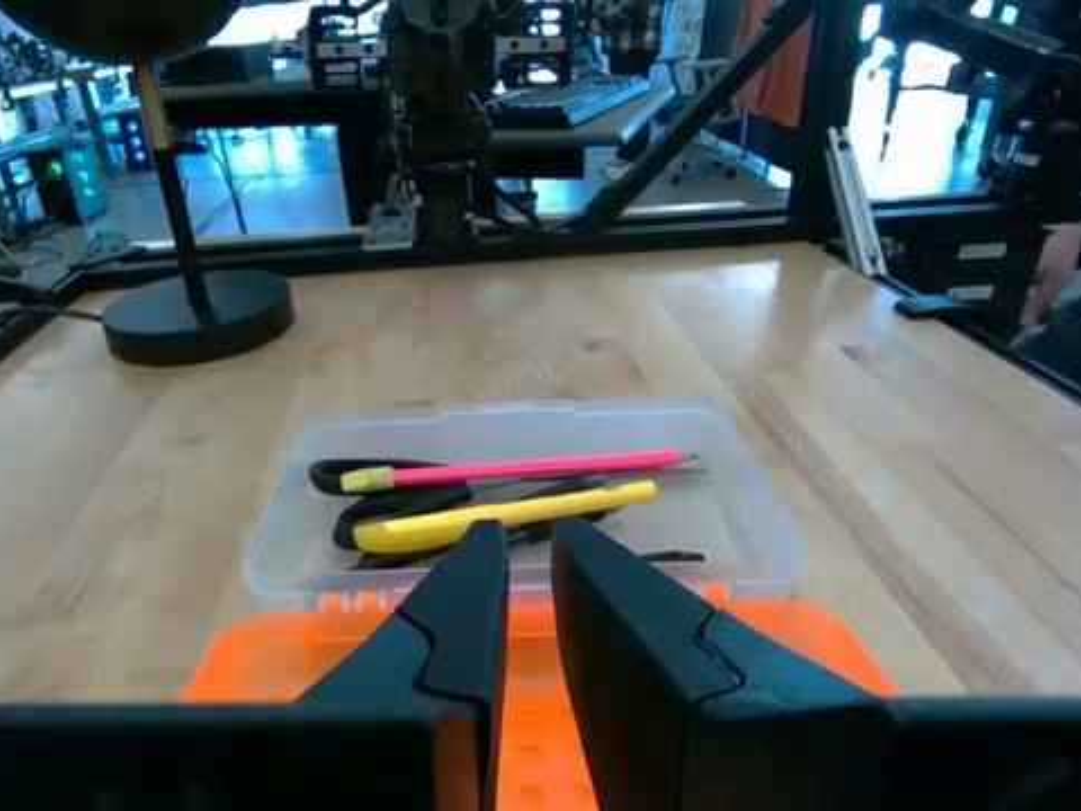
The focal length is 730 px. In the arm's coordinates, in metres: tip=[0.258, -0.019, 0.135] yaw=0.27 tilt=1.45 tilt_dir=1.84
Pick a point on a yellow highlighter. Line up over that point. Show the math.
Yellow highlighter: at (399, 537)
Going straight down, the gripper lands: below the picture
Error right in the picture ≈ -0.040 m
Error up in the picture ≈ 0.168 m
Picture right, in the arm's axes = (cos(yaw), sin(yaw)) = (cos(0.27), sin(0.27)) = (0.964, 0.267)
Picture up, in the arm's axes = (-sin(yaw), cos(yaw)) = (-0.267, 0.964)
Move = error right × picture right + error up × picture up = -0.040 × (0.964, 0.267) + 0.168 × (-0.267, 0.964) = (-0.083, 0.151) m
New position = tip + move = (0.258, -0.019) + (-0.083, 0.151) = (0.175, 0.132) m
Distance to move = √((-0.083)² + 0.151²) = 0.172 m
Lined up before moving (within 0.02 m)? 0.172 ≥ 0.02, so no
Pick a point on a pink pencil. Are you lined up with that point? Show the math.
Pink pencil: at (370, 480)
Going straight down, the gripper lands: below the picture
Error right in the picture ≈ -0.057 m
Error up in the picture ≈ 0.211 m
Picture right, in the arm's axes = (cos(yaw), sin(yaw)) = (cos(0.27), sin(0.27)) = (0.964, 0.267)
Picture up, in the arm's axes = (-sin(yaw), cos(yaw)) = (-0.267, 0.964)
Move = error right × picture right + error up × picture up = -0.057 × (0.964, 0.267) + 0.211 × (-0.267, 0.964) = (-0.111, 0.188) m
New position = tip + move = (0.258, -0.019) + (-0.111, 0.188) = (0.147, 0.169) m
Distance to move = √((-0.111)² + 0.188²) = 0.218 m
Lined up (within 0.02 m)? 0.218 ≥ 0.02, so no
